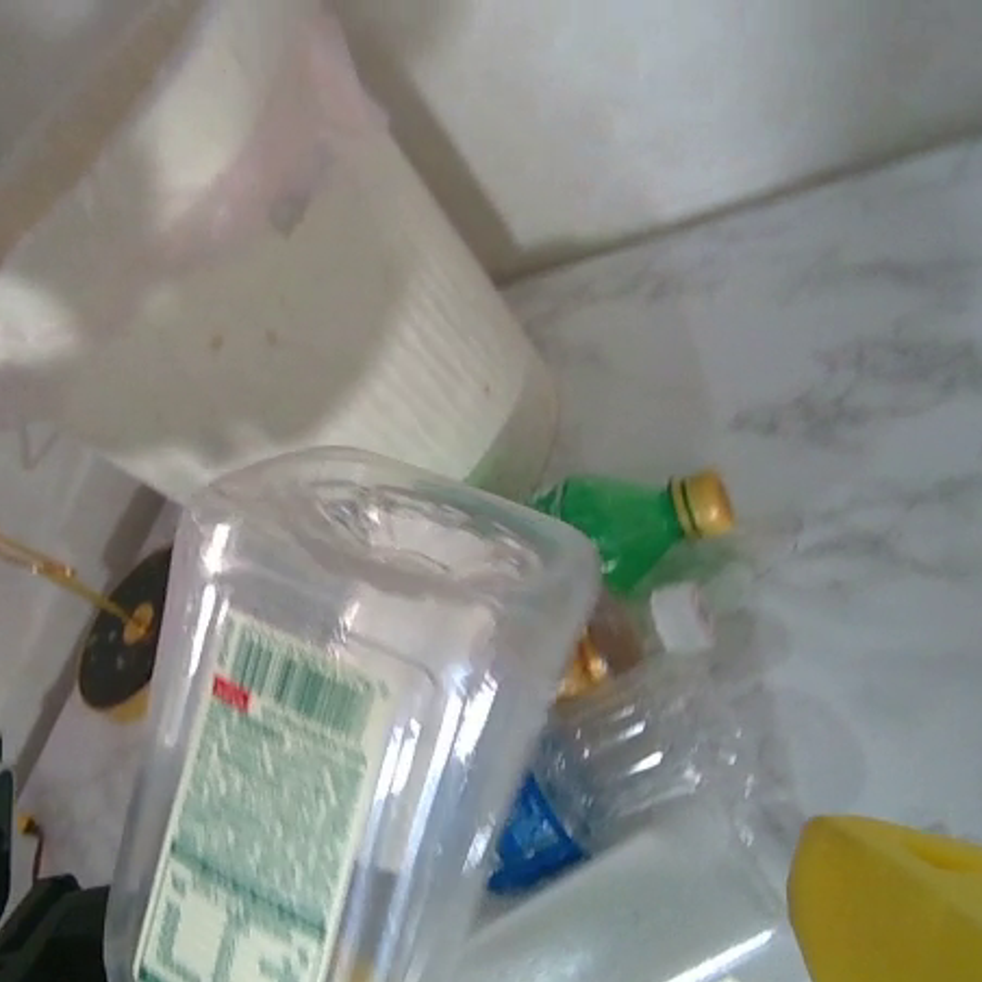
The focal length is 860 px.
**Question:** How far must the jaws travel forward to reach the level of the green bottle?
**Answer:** 29.5 cm

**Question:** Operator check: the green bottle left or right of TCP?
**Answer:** right

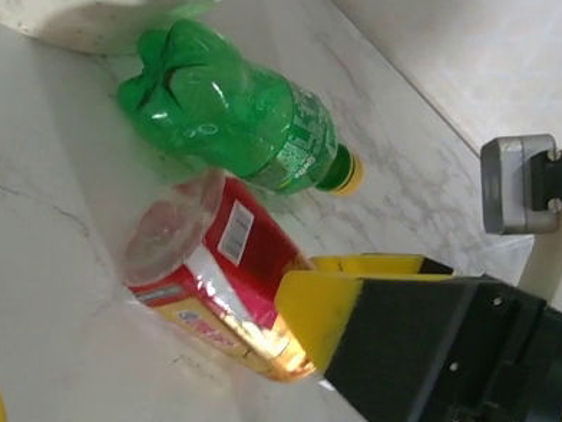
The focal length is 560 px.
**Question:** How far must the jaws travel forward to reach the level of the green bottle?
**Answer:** 17.9 cm

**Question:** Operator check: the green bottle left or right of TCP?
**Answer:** left

